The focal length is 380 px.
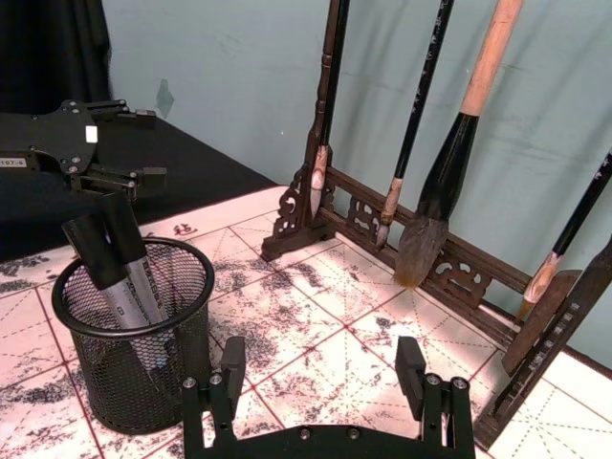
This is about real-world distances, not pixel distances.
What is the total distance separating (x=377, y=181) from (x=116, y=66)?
69.6cm

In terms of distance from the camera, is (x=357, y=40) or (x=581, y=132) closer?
(x=581, y=132)

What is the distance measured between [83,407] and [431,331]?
29.0cm

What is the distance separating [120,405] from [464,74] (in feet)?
1.324

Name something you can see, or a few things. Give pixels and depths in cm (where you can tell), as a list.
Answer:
- pen holder [134, 344]: 20.5 cm
- water-based marker [119, 272]

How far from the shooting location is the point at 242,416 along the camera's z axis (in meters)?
0.264

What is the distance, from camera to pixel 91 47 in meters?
0.800

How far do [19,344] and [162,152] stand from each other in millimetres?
376

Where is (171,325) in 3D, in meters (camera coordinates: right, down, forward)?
(-0.074, 0.052, 0.205)

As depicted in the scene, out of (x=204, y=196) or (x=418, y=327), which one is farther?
(x=204, y=196)

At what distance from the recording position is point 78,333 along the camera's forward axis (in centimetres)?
19.6

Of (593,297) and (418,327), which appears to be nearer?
(593,297)

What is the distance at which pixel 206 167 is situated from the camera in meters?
0.572

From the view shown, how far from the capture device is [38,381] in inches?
10.47

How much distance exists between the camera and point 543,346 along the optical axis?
0.241 m

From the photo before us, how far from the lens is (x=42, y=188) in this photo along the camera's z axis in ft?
1.503

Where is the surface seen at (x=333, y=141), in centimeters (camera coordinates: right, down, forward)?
(3.5, -11.9, 50.1)

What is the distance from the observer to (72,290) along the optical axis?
0.749ft
